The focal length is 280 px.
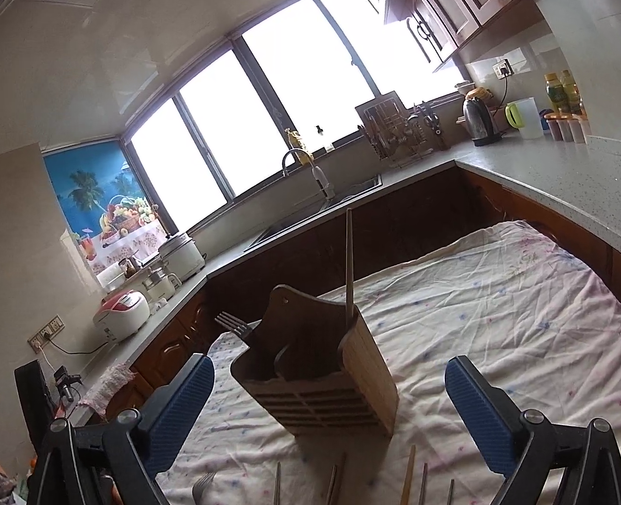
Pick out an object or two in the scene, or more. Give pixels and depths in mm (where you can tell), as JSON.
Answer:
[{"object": "wooden utensil holder", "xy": [322, 374]}, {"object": "fork", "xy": [198, 494], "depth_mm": 265}]

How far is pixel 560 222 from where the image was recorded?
0.393 meters

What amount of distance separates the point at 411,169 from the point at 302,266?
2.366ft

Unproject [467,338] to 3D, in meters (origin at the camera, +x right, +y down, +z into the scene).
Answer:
(0.204, 0.110, 0.319)

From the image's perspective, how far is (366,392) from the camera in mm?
239

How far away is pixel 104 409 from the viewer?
0.705m

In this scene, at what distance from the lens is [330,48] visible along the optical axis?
5.288 ft

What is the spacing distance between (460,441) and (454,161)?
3.729 ft

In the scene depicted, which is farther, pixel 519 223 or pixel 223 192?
pixel 223 192

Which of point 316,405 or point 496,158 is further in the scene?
point 496,158

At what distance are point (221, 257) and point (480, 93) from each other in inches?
74.31

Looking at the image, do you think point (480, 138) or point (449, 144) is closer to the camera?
point (480, 138)

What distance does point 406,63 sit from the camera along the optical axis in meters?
1.537

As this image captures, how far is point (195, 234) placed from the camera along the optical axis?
2.210 meters

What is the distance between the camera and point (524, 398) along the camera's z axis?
0.647 ft

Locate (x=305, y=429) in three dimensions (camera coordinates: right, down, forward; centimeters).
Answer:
(-0.9, 21.7, 30.3)

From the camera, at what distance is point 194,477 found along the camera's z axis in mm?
308

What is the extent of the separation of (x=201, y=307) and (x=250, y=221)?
2.631ft
